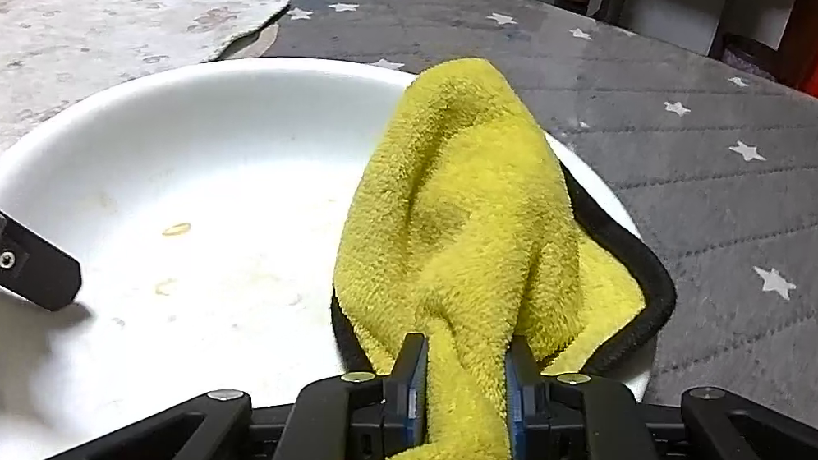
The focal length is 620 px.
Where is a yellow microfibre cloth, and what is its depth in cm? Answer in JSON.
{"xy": [465, 246], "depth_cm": 14.7}
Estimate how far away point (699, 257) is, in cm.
26.4
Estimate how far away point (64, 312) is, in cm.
16.5
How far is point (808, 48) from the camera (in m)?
1.826
